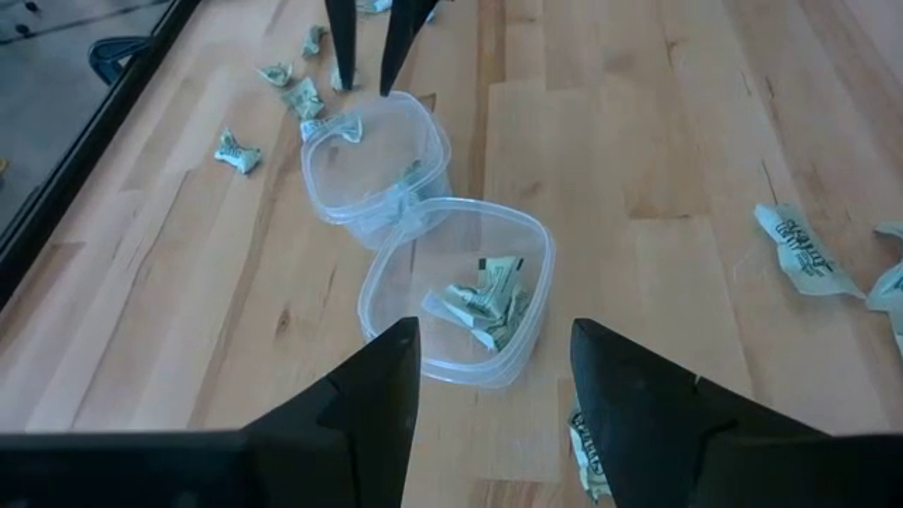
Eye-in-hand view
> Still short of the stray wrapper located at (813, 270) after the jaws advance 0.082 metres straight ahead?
yes
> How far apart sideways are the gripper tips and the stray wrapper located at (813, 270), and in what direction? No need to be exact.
right by 0.16 metres
